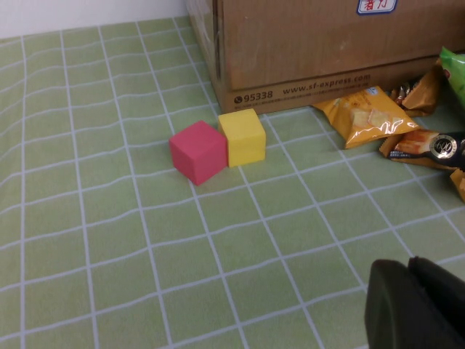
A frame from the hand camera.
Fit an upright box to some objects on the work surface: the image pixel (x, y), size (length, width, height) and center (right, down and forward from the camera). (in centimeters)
1. red cube: [199, 152], [4.0, 3.7, 3.8], [-3.1, -1.7, 40.5] cm
2. yellow cube: [244, 132], [3.8, 3.5, 3.8], [0.8, -3.2, 41.9] cm

